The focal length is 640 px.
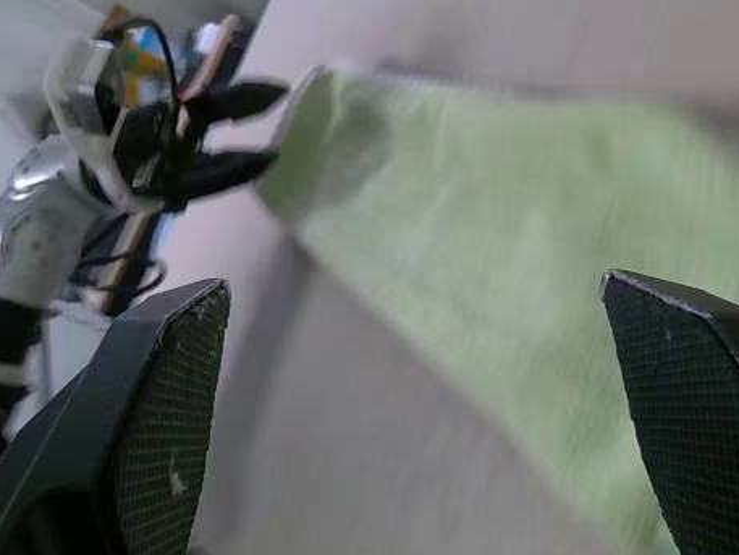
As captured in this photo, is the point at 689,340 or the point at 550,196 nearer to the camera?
the point at 689,340

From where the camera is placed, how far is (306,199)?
385 mm

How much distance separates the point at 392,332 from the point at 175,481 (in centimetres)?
20.8

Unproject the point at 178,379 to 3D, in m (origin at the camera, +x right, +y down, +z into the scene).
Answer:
(-0.023, 0.012, 0.077)

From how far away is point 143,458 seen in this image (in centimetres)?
6.6

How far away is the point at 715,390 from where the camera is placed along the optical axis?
74 millimetres

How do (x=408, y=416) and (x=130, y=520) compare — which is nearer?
(x=130, y=520)

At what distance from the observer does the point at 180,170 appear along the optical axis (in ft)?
1.20

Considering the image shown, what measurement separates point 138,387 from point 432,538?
0.600 feet

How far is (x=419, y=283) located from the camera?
0.27 meters

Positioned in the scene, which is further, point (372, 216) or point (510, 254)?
point (372, 216)

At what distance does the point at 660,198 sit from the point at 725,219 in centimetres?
2.3

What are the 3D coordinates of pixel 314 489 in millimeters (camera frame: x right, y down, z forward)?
(-24, 94, 287)

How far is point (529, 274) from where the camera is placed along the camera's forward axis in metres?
0.22

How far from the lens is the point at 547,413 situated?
19.4 centimetres

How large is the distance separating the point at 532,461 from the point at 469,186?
11.9 centimetres

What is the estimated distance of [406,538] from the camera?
23.5cm

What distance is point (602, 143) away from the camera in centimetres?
21.0

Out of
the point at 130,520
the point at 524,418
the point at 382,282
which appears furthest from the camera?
the point at 382,282

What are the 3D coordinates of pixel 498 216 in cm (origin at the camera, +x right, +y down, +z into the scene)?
(5.0, -2.4, 24.8)

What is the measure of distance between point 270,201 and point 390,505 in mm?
222

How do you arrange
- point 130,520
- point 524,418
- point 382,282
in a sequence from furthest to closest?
point 382,282, point 524,418, point 130,520

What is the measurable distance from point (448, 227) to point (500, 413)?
0.09m
